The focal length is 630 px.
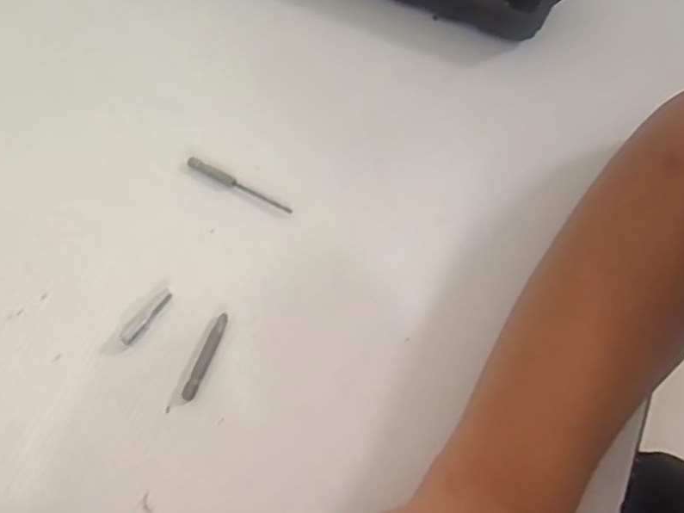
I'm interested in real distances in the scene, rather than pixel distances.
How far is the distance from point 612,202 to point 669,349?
0.248 feet

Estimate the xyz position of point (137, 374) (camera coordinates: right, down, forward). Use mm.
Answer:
(-109, 63, 333)

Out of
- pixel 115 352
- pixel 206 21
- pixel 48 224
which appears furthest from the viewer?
pixel 206 21

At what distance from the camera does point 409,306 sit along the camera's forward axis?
347 millimetres

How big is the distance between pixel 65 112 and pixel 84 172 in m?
0.05

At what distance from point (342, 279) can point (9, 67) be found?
27.0 centimetres

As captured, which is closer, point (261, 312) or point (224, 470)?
point (224, 470)

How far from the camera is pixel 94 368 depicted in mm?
334

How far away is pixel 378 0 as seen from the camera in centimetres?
44.2

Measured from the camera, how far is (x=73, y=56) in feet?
1.39

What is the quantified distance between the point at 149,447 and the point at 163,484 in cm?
2.0

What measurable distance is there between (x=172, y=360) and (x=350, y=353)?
0.315ft

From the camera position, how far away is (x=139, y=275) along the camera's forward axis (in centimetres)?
35.9

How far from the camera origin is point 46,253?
367 mm

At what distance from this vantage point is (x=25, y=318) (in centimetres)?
35.1

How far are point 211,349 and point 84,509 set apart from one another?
9.7 cm

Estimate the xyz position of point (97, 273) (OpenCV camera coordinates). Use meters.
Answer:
(-0.142, 0.010, 0.362)

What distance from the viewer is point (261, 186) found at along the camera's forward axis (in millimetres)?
381

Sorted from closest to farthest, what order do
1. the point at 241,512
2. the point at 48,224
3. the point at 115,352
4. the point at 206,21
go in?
the point at 241,512, the point at 115,352, the point at 48,224, the point at 206,21

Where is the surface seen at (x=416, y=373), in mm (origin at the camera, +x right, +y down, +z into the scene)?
(39, 61, 331)

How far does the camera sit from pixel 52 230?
37.2 centimetres

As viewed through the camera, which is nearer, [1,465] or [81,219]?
[1,465]
